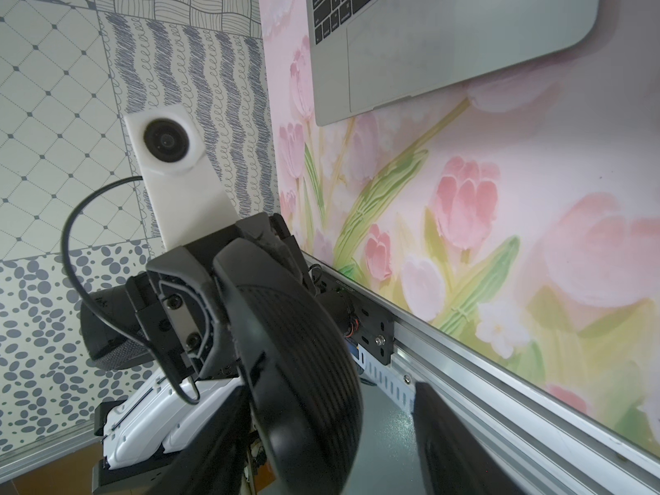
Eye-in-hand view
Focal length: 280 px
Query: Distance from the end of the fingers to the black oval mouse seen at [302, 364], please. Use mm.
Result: 33 millimeters
